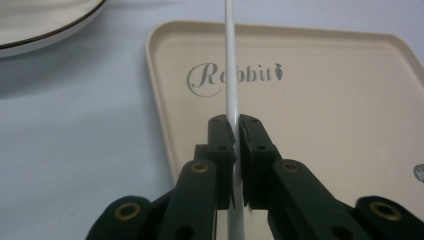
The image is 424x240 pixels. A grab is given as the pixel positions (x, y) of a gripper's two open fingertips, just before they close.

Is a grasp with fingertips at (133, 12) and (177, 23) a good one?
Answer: No

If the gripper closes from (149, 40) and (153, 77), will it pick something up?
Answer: No

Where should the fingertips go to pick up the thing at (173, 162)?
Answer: [[124, 54], [171, 75]]

